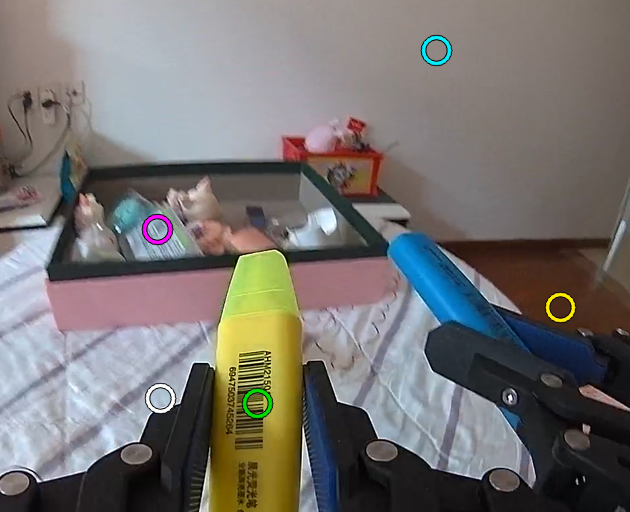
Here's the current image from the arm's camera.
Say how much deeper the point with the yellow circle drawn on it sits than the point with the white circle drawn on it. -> 161.1 cm
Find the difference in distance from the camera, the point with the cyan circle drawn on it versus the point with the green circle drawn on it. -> 143.2 cm
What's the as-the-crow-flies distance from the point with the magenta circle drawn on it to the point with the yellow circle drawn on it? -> 209.7 cm
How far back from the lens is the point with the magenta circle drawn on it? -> 33.2 cm
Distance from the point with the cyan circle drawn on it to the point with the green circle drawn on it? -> 178.2 cm
